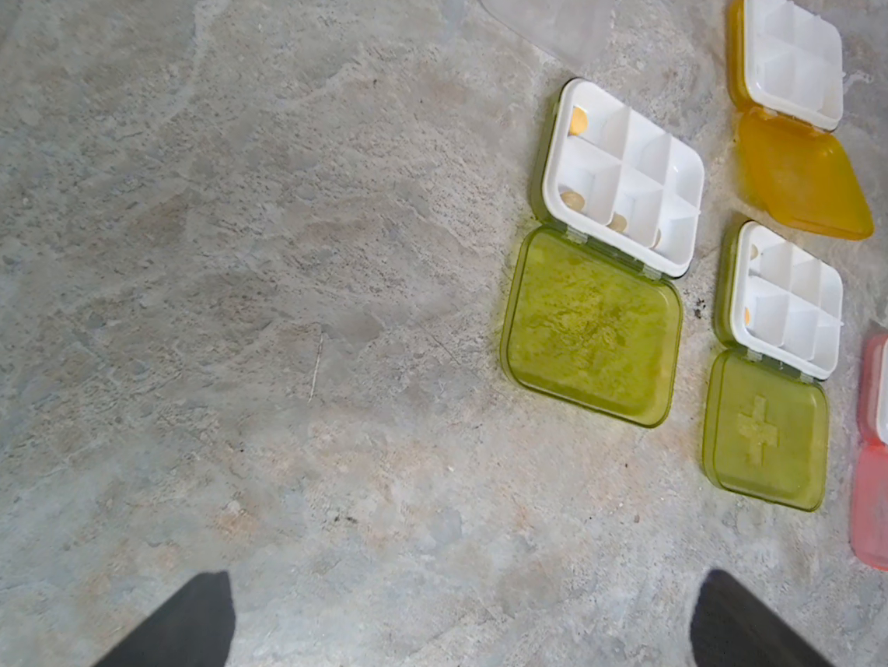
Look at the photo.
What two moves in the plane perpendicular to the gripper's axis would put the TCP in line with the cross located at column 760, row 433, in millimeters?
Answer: The alignment correction needed for the cross located at column 760, row 433 in the gripper's own frame is 165 mm right and 106 mm down.
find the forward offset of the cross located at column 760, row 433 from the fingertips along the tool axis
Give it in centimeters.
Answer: Counting only the direction the gripper points, the cross located at column 760, row 433 is ahead of the jaw tips by 16.1 cm.
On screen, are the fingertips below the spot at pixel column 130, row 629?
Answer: No.
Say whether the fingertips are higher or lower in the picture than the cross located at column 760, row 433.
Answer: The fingertips are lower in the picture.
